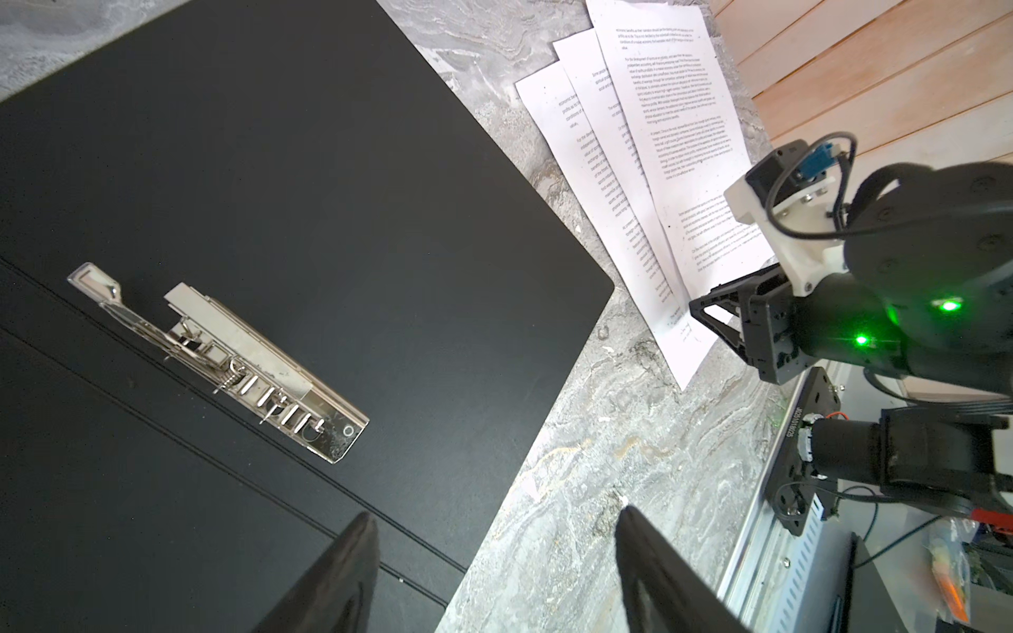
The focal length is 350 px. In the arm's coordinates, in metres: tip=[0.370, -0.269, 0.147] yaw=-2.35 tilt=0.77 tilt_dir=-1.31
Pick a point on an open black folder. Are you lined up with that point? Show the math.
Open black folder: pixel (328, 164)
Going straight down, the gripper lands at: (393, 455)
Gap right in the image ~ -0.048 m
Gap up in the image ~ 0.159 m
Image right, in the arm's axes = (cos(yaw), sin(yaw)) = (cos(-2.35), sin(-2.35)) = (-0.703, -0.711)
Image up, in the arm's axes = (-sin(yaw), cos(yaw)) = (0.711, -0.703)
Move = gap right * image right + gap up * image up = -0.048 * (-0.703, -0.711) + 0.159 * (0.711, -0.703) = (0.147, -0.078) m
Target = tip + move = (0.370, -0.269) + (0.147, -0.078) = (0.517, -0.347) m
Length of the move = sqrt(0.147**2 + (-0.078)**2) = 0.166 m
Lined up (within 0.02 m)? 0.166 >= 0.02, so no
